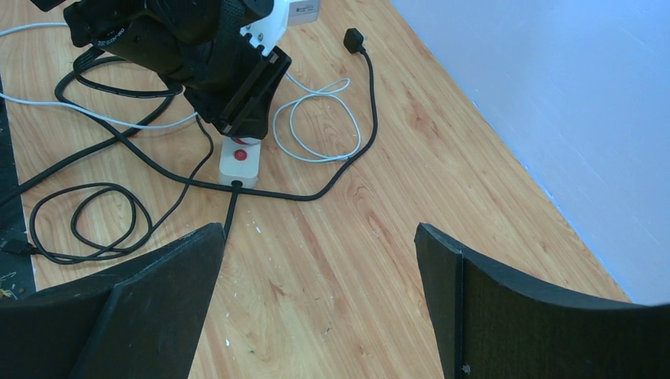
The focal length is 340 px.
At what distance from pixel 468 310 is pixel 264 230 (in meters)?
0.333

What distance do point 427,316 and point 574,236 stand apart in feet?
1.091

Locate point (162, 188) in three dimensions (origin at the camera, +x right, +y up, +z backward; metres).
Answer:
(-0.197, -0.001, -0.393)

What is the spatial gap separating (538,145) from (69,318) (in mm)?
671

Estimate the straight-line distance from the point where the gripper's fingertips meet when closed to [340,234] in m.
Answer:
0.286

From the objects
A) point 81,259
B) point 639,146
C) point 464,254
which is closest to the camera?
point 464,254

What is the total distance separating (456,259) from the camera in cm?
10.2

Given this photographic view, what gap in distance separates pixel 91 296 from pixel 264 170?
0.381m

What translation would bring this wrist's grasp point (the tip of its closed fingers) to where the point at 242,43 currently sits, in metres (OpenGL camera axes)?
(-0.072, 0.146, -0.147)

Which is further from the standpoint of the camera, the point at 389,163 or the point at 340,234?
the point at 389,163

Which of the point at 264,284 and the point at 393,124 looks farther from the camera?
the point at 393,124

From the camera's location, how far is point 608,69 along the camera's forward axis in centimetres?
47.8

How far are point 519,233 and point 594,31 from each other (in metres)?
0.308

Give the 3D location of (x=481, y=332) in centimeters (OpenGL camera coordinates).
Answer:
(3.8, -3.7, -8.5)

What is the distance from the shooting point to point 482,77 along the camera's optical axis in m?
0.639

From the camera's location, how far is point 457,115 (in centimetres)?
63.3

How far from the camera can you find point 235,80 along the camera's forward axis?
1.002 ft

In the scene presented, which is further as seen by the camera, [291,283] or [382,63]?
[382,63]

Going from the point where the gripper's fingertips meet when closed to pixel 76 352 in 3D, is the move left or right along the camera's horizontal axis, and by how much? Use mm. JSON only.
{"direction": "left", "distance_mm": 43}

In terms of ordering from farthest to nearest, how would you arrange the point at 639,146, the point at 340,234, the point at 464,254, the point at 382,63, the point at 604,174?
the point at 382,63 > the point at 604,174 > the point at 639,146 > the point at 340,234 > the point at 464,254

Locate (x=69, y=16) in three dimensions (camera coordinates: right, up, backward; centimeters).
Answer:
(-17.7, 11.4, -22.6)

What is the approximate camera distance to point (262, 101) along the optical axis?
358 mm

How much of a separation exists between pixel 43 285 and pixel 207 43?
10.70 inches

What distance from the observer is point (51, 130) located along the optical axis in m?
0.388

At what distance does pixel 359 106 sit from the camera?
564mm

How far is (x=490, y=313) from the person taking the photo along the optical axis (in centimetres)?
8.0

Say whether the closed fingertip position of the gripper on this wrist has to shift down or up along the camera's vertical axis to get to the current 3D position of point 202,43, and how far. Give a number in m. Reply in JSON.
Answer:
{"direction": "up", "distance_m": 0.124}
